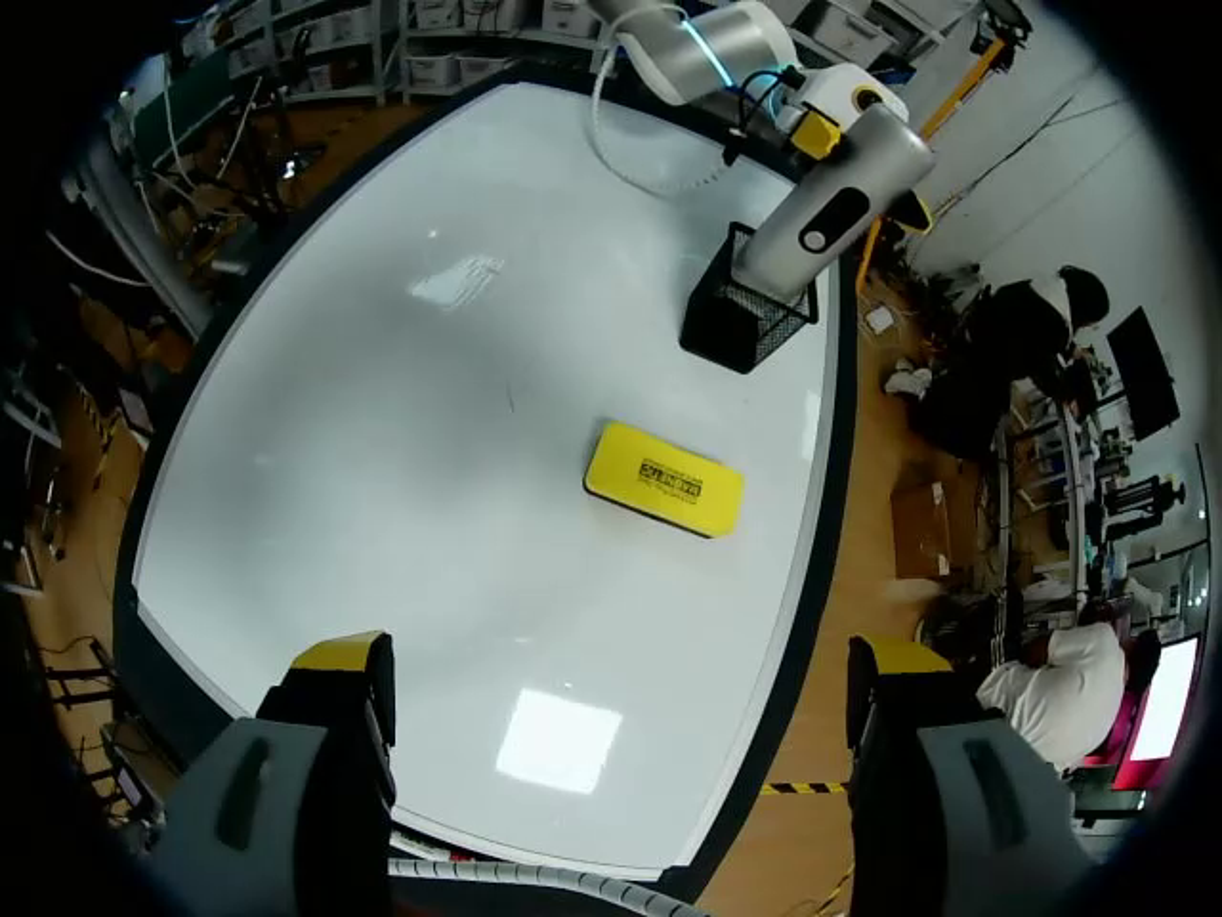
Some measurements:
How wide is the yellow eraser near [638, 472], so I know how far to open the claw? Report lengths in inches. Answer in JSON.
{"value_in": 1.9}
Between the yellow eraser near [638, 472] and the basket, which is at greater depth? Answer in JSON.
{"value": "basket"}
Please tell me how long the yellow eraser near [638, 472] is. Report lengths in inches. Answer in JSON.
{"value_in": 4.3}
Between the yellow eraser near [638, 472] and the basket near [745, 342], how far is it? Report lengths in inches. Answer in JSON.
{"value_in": 6.4}
